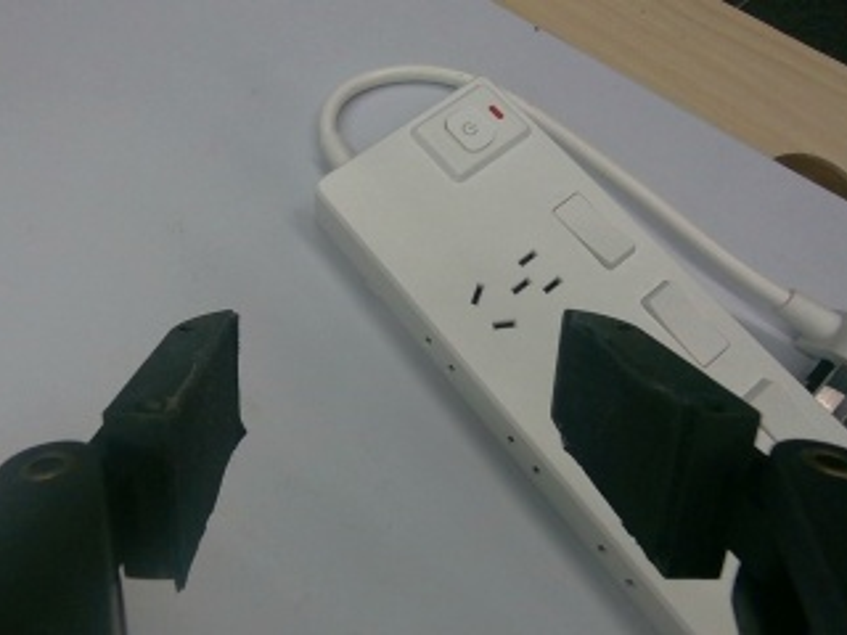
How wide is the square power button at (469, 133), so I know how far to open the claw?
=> 2.6cm
